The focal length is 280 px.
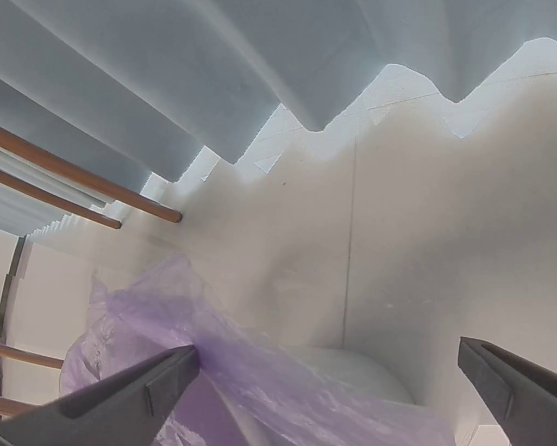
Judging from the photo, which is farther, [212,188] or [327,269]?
[212,188]

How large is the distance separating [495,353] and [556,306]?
224mm

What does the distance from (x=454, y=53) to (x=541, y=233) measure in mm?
207

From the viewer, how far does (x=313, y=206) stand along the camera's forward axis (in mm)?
399

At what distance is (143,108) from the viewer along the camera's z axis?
0.50 meters

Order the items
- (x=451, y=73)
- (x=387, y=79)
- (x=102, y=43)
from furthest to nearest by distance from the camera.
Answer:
(x=387, y=79) → (x=102, y=43) → (x=451, y=73)

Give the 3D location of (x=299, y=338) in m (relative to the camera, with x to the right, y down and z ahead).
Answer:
(0.022, 0.145, 0.340)

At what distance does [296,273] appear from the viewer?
0.38 m

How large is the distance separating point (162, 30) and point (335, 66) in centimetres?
23.7

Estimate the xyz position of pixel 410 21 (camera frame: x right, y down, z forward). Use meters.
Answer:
(0.134, -0.221, 0.240)

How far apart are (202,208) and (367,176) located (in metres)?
0.34

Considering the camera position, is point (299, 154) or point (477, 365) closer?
point (477, 365)

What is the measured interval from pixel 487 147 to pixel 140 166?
0.75 metres

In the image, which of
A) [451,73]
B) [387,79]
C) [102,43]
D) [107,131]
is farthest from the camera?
[107,131]

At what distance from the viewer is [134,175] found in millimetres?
701

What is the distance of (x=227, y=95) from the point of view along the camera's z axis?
0.42m

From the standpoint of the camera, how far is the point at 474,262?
24.2cm

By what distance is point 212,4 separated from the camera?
0.745ft

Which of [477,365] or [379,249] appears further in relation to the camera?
[379,249]

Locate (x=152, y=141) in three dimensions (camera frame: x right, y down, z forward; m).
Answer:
(-0.260, -0.162, 0.548)

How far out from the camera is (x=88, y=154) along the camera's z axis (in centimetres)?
61.0

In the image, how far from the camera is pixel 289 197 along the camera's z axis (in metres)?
0.43

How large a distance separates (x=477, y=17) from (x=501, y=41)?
71mm
